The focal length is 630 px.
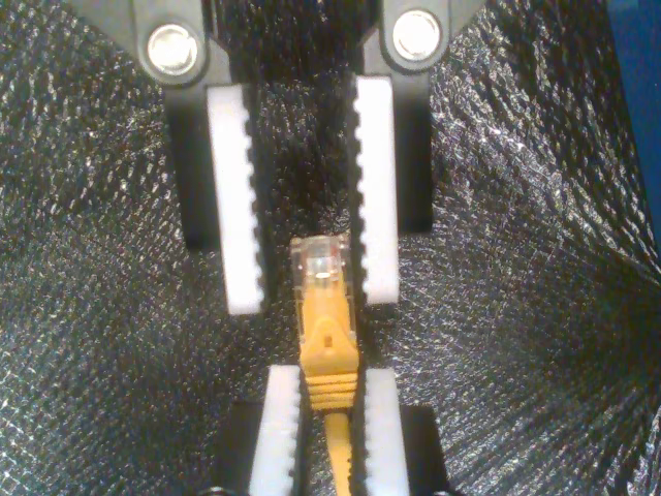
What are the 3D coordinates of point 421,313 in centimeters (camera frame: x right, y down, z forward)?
(5.4, 4.4, 40.7)

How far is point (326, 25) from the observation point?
41.6 centimetres

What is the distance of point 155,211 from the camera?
1.336 ft

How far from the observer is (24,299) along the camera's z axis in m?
0.398

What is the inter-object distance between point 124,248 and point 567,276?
0.287m

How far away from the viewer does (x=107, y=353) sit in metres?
0.398

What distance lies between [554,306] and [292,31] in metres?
0.247

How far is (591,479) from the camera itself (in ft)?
1.298

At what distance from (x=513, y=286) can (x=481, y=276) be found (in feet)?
0.071

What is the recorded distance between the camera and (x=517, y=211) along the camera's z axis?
41.4 cm

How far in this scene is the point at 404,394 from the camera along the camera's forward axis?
1.316 feet

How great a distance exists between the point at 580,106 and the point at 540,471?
23.7 cm

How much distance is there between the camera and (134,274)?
0.403 meters

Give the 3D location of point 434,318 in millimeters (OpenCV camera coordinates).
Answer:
(62, 47, 407)

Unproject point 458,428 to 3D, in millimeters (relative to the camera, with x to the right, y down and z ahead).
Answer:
(75, 115, 398)

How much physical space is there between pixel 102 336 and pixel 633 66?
39.0 cm

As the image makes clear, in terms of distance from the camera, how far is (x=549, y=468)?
15.59 inches

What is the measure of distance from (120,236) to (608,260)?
1.040 feet
